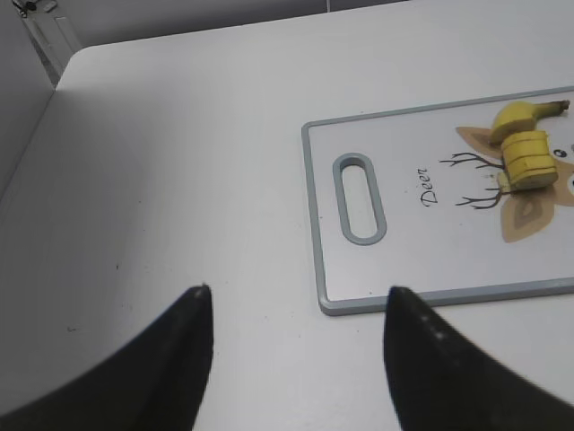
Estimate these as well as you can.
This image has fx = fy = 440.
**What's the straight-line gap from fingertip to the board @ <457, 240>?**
About 289 mm.

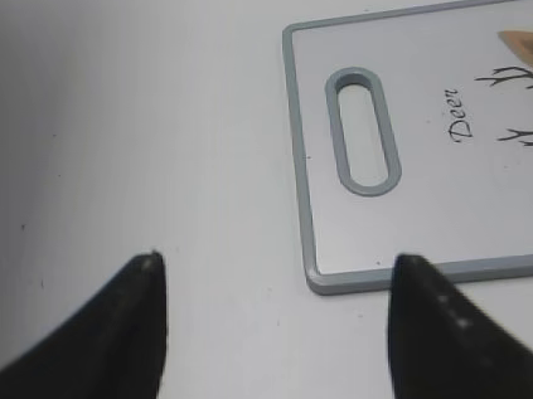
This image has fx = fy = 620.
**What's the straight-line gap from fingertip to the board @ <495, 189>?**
About 289 mm.

